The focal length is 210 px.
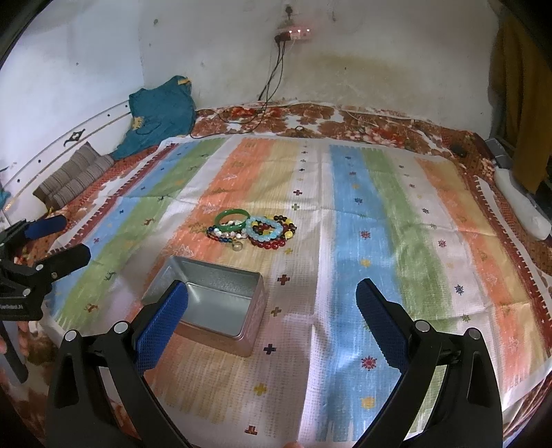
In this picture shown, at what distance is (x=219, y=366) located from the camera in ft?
0.71

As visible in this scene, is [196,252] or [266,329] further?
[196,252]

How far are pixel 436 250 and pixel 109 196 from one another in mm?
899

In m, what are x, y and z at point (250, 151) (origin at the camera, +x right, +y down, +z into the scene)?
(-0.083, -0.246, 0.669)

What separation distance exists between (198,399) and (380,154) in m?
0.81

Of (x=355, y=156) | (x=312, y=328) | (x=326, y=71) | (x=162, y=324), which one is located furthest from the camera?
(x=326, y=71)

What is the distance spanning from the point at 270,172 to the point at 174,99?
2.839 feet

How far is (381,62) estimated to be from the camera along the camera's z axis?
68.1 centimetres

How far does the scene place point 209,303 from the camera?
0.29 m

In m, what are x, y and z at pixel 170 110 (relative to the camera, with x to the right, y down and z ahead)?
(-0.550, -0.601, 0.891)

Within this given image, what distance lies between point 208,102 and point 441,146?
123.4 centimetres

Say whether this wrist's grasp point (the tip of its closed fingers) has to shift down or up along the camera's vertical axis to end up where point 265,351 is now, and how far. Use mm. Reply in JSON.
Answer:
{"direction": "down", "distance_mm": 123}

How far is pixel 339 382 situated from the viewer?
0.20m

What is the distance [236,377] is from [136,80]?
1.55m

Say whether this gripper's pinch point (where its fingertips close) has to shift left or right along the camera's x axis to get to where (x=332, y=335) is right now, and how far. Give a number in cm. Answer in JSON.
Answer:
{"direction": "right", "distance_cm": 7.4}

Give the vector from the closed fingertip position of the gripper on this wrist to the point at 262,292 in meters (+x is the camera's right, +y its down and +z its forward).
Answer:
(-0.017, 0.047, 0.126)

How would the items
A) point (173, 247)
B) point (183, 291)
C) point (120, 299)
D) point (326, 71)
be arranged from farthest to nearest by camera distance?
1. point (326, 71)
2. point (173, 247)
3. point (120, 299)
4. point (183, 291)

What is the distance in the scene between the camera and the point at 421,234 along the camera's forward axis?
1.226ft

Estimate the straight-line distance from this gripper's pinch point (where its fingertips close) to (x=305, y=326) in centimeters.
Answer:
16.0

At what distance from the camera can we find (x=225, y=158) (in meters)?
0.64

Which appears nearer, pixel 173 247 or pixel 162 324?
pixel 162 324

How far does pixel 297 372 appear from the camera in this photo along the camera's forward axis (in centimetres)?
20.3

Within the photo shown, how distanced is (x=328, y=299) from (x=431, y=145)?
0.85 metres

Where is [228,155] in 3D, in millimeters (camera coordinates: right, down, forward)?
(-154, -228, 653)

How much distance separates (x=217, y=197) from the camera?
1.606 feet

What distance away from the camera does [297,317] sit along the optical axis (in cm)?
26.3
